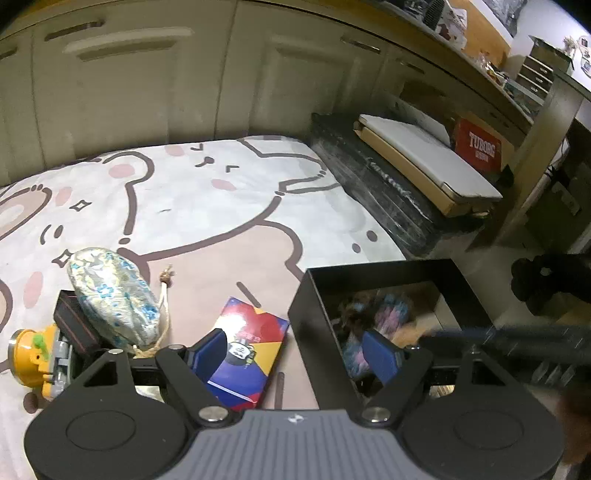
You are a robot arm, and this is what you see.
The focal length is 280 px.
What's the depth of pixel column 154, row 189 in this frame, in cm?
34.6
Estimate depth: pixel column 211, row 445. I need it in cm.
4.8
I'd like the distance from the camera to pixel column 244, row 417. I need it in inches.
2.3
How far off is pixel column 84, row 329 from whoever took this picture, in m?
0.157
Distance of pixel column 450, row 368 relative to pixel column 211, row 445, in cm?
8.1
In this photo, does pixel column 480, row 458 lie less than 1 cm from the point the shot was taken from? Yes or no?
No
